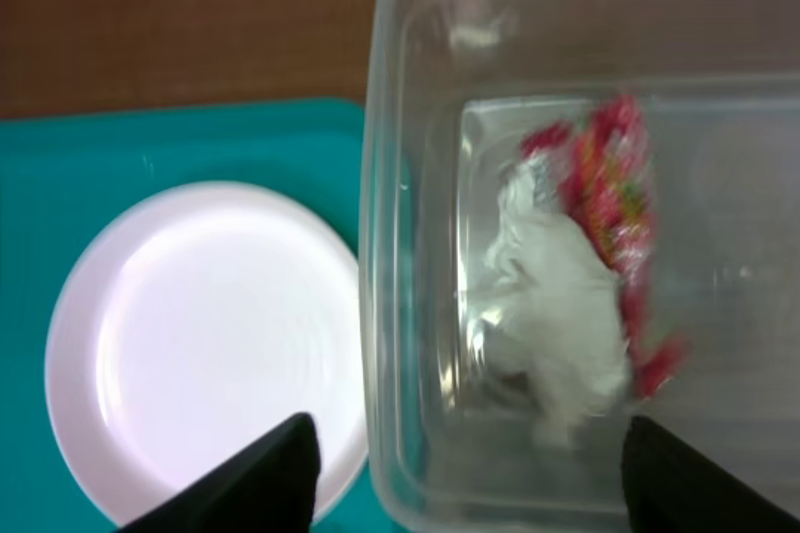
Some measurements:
If the white tissue were nudged toward the picture's centre line, which way would it travel, right or left? -> left
If you cut the picture in two and binned the half without the part of the large white plate at (203, 335), which half, right or left, did you bin? -> right
